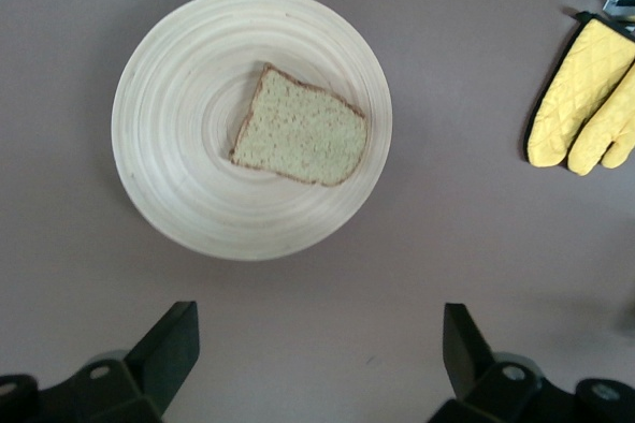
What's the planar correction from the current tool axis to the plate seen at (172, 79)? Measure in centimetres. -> left 16.5, up 13.0
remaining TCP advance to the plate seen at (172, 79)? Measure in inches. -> 10.4
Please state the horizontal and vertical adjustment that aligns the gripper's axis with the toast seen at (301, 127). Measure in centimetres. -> left 4.2, up 8.3
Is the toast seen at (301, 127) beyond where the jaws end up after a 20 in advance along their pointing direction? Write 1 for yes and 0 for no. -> 0
